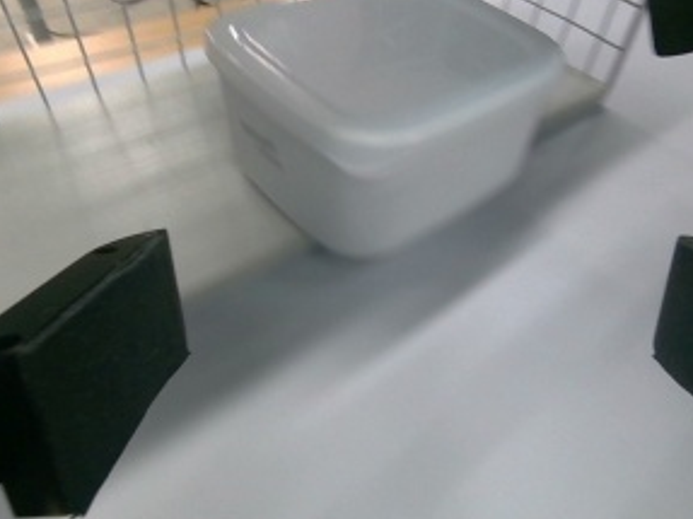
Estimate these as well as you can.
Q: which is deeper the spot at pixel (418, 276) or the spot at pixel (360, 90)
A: It would be the spot at pixel (418, 276).
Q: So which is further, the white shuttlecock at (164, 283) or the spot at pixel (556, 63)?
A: There isn't a white shuttlecock in this view.
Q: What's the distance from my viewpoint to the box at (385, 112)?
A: 6.8 inches, roughly.
